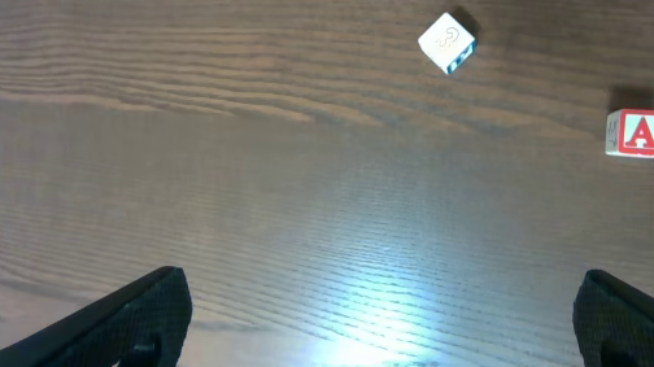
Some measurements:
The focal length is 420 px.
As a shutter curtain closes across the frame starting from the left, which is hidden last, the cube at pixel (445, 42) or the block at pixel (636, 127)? the block
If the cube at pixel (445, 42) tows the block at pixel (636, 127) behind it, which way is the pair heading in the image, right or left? left
